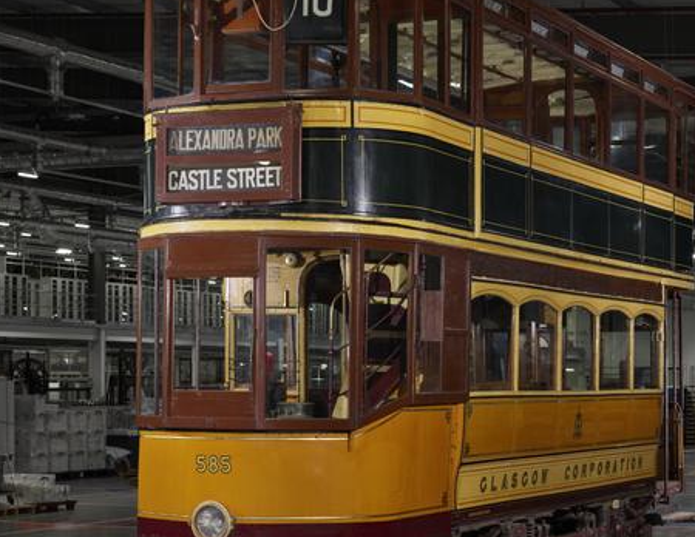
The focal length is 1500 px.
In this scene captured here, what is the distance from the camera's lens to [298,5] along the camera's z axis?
37.1 feet

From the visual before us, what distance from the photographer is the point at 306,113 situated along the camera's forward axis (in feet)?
37.1

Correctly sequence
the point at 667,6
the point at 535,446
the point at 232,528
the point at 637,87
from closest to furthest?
the point at 232,528, the point at 535,446, the point at 637,87, the point at 667,6

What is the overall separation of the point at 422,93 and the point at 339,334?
2.04m

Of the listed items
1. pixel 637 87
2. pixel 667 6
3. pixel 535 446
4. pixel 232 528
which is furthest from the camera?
pixel 667 6

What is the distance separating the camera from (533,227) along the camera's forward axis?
13588mm

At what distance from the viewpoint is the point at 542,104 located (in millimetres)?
13900

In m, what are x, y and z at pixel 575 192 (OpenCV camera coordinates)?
(2.22, -0.75, 14.54)

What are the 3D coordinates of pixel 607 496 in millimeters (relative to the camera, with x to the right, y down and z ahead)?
(2731, 2392, 15560)

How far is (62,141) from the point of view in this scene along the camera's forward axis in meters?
30.5

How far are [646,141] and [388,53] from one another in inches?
216

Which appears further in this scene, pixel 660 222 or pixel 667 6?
pixel 667 6

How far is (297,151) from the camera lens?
36.6 feet

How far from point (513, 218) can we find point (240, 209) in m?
3.01

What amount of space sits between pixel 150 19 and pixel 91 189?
30004 millimetres

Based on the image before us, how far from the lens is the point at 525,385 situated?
44.2 feet

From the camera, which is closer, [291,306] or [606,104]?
[291,306]

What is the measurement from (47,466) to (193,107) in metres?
23.4

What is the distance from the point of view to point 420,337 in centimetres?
1159

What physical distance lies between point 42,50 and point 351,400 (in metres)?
12.3

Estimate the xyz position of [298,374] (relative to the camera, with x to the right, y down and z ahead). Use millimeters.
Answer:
(-364, 793, 11219)

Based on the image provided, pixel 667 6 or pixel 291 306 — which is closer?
pixel 291 306

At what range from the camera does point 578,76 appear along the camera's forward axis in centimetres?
1457
